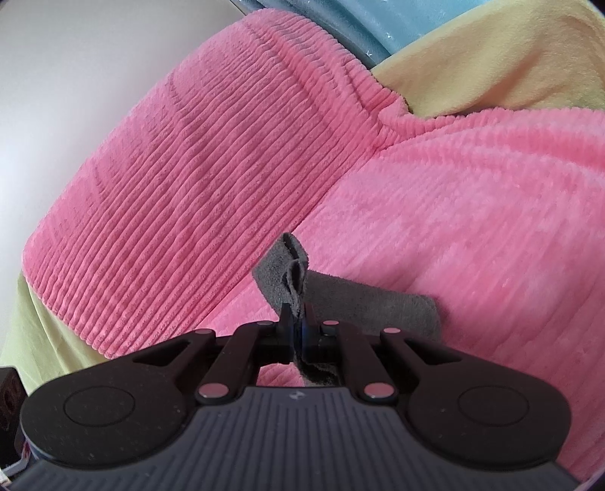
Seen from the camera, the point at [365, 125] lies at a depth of 479 millimeters.
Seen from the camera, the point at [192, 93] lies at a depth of 439 millimeters.
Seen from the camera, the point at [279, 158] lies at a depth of 484 millimeters.
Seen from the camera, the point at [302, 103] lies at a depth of 482 millimeters.
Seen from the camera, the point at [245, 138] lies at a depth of 465 millimeters.
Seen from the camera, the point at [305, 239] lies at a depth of 453 millimeters.
